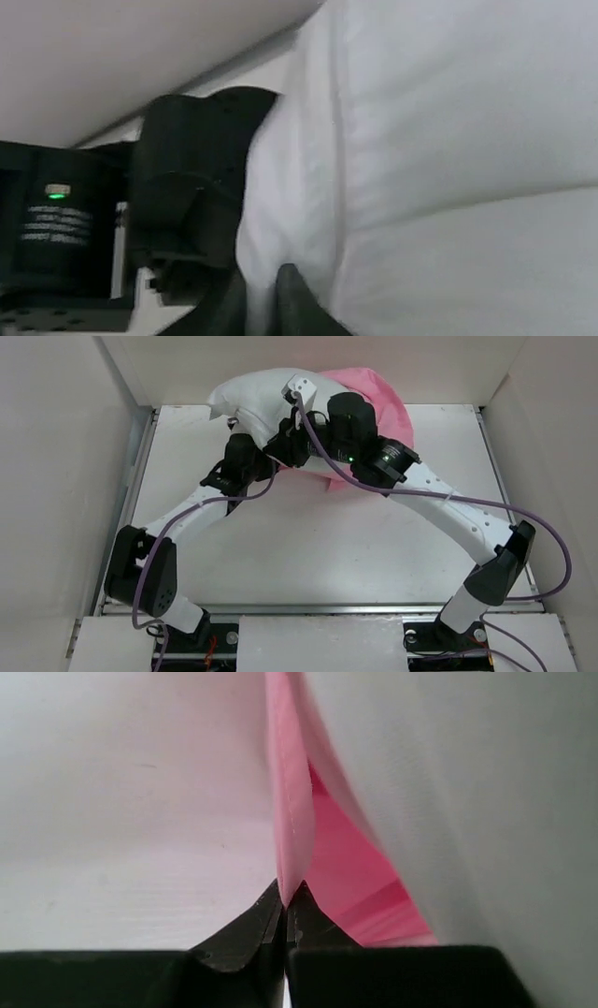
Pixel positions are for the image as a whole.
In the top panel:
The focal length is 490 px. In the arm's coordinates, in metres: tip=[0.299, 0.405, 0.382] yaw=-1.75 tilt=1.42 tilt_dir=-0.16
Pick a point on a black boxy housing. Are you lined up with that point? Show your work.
Black boxy housing: at (38, 234)
Going straight down, the gripper lands at: (263, 275)
Error right in the picture ≈ -0.097 m
Error up in the picture ≈ 0.034 m
Picture right, in the arm's axes = (cos(yaw), sin(yaw)) = (cos(-1.75), sin(-1.75)) = (-0.178, -0.984)
Picture up, in the arm's axes = (-sin(yaw), cos(yaw)) = (0.984, -0.178)
Move = error right × picture right + error up × picture up = -0.097 × (-0.178, -0.984) + 0.034 × (0.984, -0.178) = (0.051, 0.089) m
Target = tip + move = (0.299, 0.405) + (0.051, 0.089) = (0.350, 0.494) m
Length of the move = √(0.051² + 0.089²) = 0.103 m
Lined up (within 0.02 m)? 0.103 ≥ 0.02, so no
